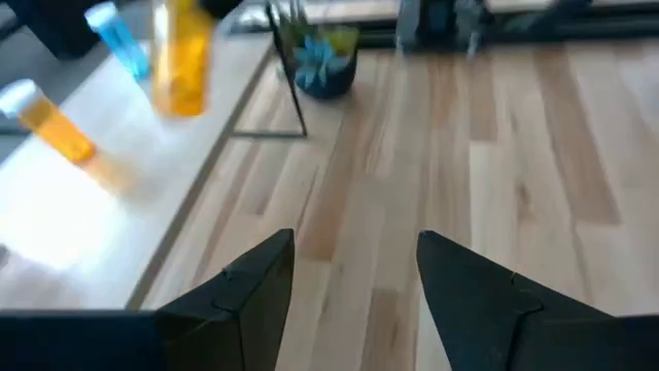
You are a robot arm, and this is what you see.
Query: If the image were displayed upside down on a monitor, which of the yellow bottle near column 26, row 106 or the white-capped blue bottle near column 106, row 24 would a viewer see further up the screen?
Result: the yellow bottle
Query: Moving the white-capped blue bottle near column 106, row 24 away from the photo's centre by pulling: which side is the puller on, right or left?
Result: left
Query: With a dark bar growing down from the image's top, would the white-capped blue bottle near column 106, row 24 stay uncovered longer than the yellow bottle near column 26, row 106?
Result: no
